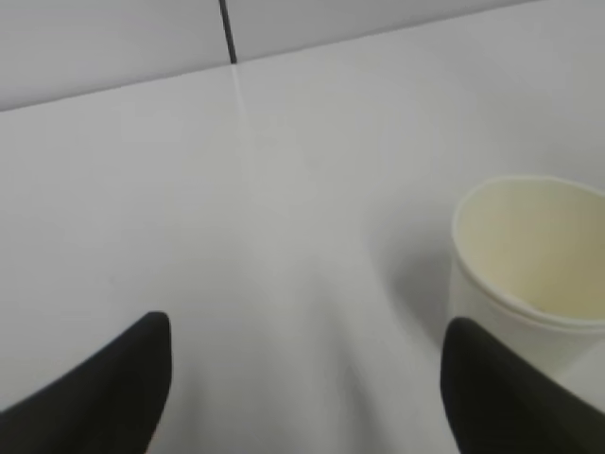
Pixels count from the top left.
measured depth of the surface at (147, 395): 9.5 centimeters
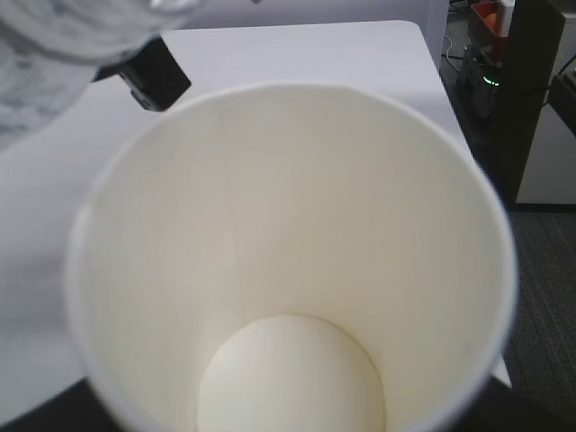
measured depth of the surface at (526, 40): 123.2 centimeters
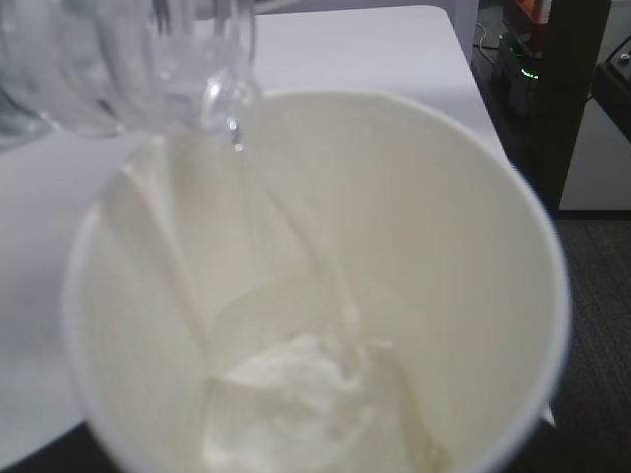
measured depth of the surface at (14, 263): 28.7 centimeters
